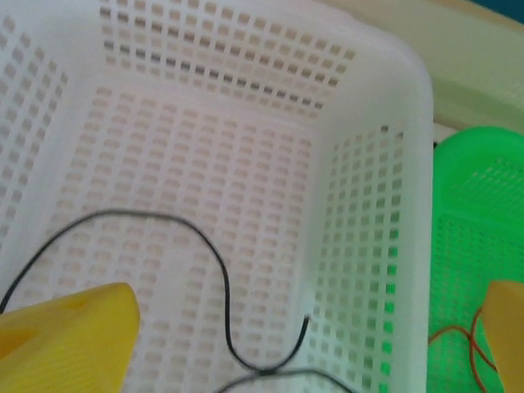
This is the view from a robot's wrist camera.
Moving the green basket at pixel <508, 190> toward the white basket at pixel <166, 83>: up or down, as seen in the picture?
up
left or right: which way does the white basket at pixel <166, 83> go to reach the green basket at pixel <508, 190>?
right
